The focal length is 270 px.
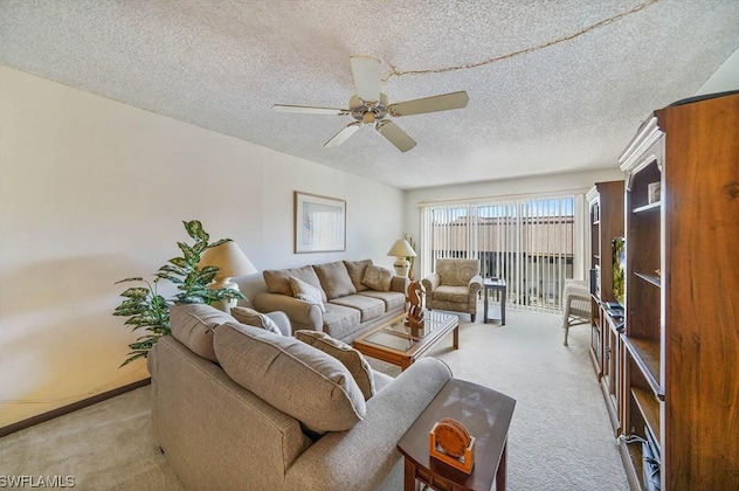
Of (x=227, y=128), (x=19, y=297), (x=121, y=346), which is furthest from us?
(x=227, y=128)

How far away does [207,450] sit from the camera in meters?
1.10

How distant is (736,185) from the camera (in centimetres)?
95

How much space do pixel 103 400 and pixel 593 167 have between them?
6.41 m

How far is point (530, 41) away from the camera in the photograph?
4.96 feet

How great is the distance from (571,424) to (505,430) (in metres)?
1.40

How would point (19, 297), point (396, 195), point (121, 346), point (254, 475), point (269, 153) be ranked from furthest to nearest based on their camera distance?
point (396, 195)
point (269, 153)
point (121, 346)
point (19, 297)
point (254, 475)

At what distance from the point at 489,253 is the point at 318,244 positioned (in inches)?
132

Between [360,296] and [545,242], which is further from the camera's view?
[545,242]

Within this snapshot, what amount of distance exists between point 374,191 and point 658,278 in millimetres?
4232

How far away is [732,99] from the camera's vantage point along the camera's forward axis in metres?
0.95

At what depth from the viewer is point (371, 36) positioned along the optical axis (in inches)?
58.3

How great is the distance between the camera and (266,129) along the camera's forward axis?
278 cm

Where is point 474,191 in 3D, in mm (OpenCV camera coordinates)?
(2045, -1062, 5299)

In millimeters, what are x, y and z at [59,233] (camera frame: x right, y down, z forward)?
(-2295, -91, 1991)

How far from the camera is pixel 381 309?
3.54m

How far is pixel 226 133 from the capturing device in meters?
2.93

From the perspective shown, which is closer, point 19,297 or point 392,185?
point 19,297

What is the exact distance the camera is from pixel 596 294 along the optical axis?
8.53ft

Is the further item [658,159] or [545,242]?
[545,242]

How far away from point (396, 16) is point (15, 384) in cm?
334

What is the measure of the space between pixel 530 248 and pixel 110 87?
5.78 metres

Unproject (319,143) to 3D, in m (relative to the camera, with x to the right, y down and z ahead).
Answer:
(-0.58, -1.20, 3.18)
